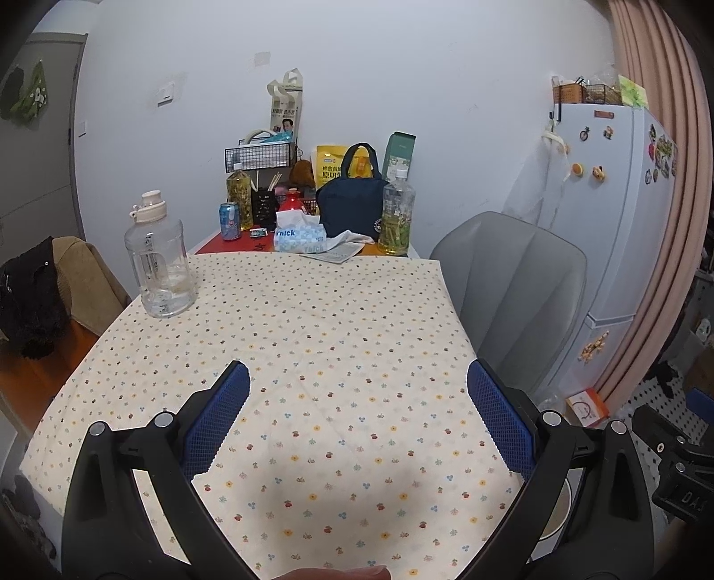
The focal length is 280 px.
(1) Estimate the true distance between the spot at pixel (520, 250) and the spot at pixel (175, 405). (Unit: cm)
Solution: 83.5 centimetres
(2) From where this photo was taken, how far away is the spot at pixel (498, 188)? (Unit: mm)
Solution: 1090 millimetres
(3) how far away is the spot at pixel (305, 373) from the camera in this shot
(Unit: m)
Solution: 0.362 metres
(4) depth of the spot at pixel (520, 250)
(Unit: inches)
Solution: 26.1 inches
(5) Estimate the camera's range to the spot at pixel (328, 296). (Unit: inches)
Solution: 21.4 inches
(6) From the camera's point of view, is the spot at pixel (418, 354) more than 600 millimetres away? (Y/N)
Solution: N
